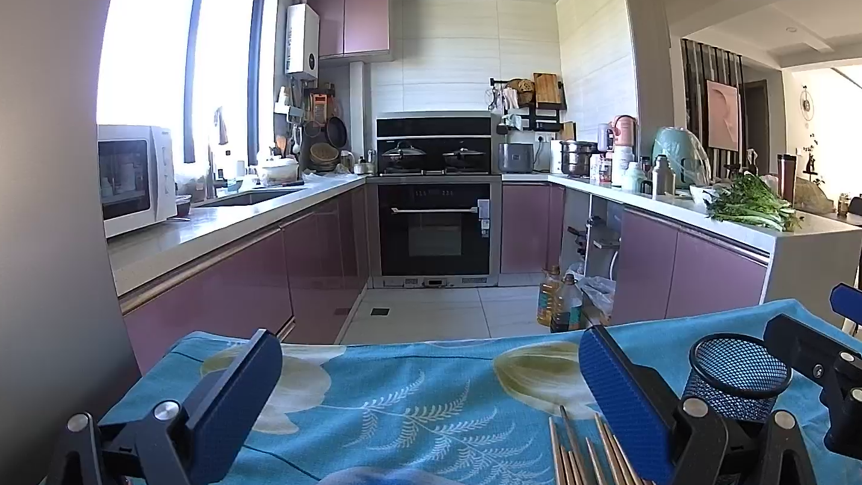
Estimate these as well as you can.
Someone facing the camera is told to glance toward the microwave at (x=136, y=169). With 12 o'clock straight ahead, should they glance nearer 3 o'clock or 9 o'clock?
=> 3 o'clock
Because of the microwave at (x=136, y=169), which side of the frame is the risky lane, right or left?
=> Left
